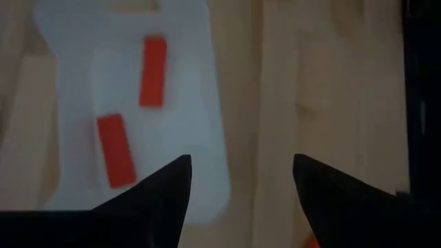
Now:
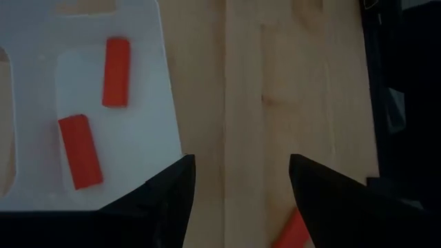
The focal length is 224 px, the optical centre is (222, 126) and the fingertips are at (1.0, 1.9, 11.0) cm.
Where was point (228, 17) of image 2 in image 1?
[266, 18]
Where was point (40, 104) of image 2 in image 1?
[81, 102]
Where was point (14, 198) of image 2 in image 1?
[61, 195]
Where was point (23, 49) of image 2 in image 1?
[69, 47]
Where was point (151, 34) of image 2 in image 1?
[197, 35]
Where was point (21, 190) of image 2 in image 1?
[66, 188]
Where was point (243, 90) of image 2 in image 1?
[278, 95]
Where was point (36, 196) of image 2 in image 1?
[79, 195]
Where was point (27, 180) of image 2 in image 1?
[71, 179]
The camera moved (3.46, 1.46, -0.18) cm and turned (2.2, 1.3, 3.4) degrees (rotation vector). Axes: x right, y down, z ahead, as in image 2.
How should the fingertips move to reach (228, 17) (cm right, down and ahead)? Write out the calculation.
Same point in image 1: (266, 18)
Lens distortion: small
With the camera's turn undone = (266, 18) rotated by (-2.2, -1.3, -3.4) degrees = (254, 27)
Parallax in x = 254 - 228 = 26 px
Pixels from centre = 254 - 222 = 32 px
Depth = (focal length * move right - pixels from centre * move ahead) / parallax = (224 * 3.46 - 32 * (-0.18)) / 26 = (775.04 - (-5.76)) / 26 = 780.8 / 26 = 30.0 cm
Right of the camera = (x - centre x) * depth / focal length = (228 - 222) * 30.0 / 224 = 0.8 cm
Down from the camera = (y - centre y) * depth / focal length = (17 - 126) * 30.0 / 224 = -14.6 cm
Offset = (right, down, depth) - fingertips = (0.8, -14.6, 30.0) - (1.0, 1.9, 11.0) = (-0.2, -16.5, 19.0) cm
Between the fingers? no
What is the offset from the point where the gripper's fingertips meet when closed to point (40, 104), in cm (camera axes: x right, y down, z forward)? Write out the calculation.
Same point in image 1: (81, 102)
Lens distortion: small
With the camera's turn undone = (81, 102) rotated by (-2.2, -1.3, -3.4) degrees = (73, 119)
Parallax in x = 73 - 40 = 33 px
Pixels from centre = 73 - 222 = -149 px
Depth = (focal length * move right - pixels from centre * move ahead) / parallax = (224 * 3.46 - (-149) * (-0.18)) / 33 = (775.04 - 26.82) / 33 = 748.22 / 33 = 22.7 cm
Right of the camera ≈ -18.7 cm
Down from the camera ≈ -2.2 cm
Offset = (right, down, depth) - fingertips = (-18.7, -2.2, 22.7) - (1.0, 1.9, 11.0) = (-19.7, -4.1, 11.7) cm
Between the fingers? no
